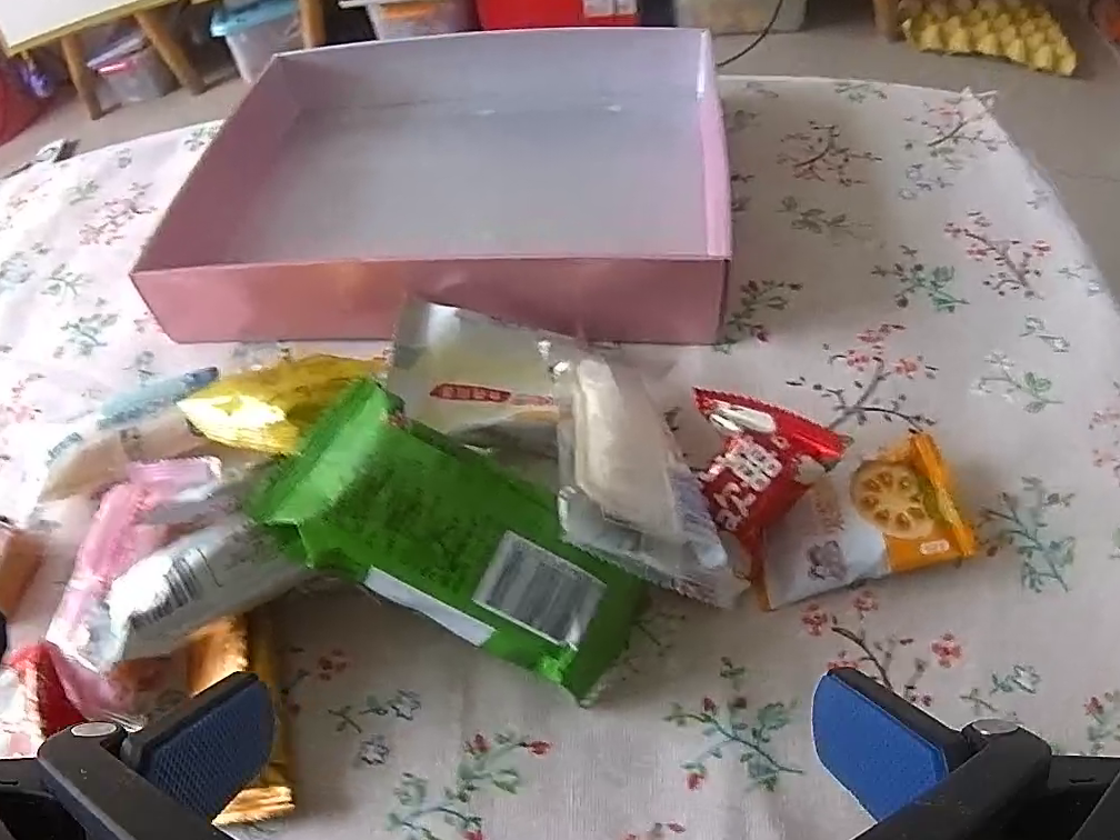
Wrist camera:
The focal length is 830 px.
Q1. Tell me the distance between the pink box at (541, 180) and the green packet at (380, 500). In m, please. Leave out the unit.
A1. 0.23

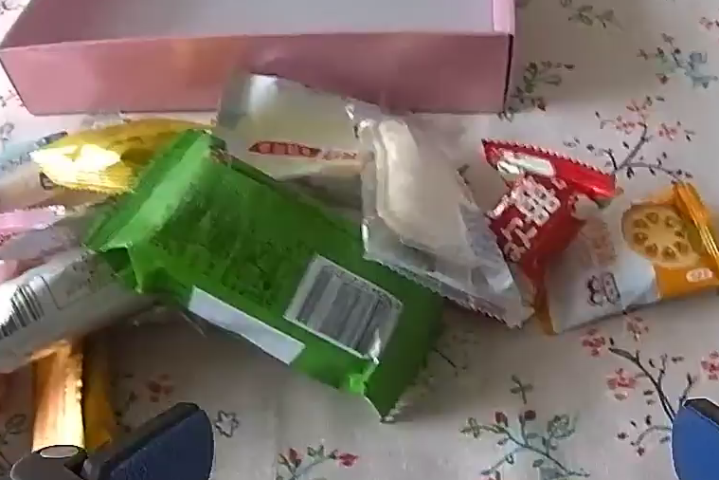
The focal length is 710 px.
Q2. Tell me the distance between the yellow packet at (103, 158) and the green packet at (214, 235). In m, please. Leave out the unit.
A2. 0.06

